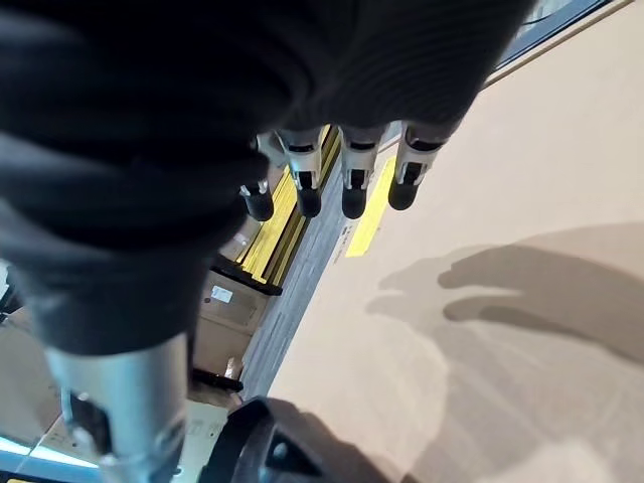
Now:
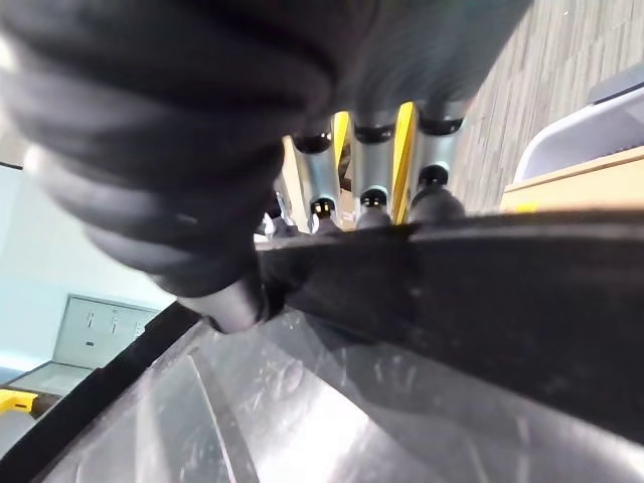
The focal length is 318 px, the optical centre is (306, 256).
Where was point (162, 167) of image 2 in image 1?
on the gripper
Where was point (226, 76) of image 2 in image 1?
on the gripper
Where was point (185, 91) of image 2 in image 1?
on the gripper
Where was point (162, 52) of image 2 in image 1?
on the gripper
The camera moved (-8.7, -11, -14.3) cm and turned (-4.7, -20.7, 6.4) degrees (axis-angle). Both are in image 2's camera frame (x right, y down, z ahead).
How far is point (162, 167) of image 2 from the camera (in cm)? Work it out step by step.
In image 1: it moves with the camera, so can't triangulate
Depth: about 7.1 cm
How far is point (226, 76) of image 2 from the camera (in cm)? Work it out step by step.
In image 1: it moves with the camera, so can't triangulate
Depth: about 6.6 cm
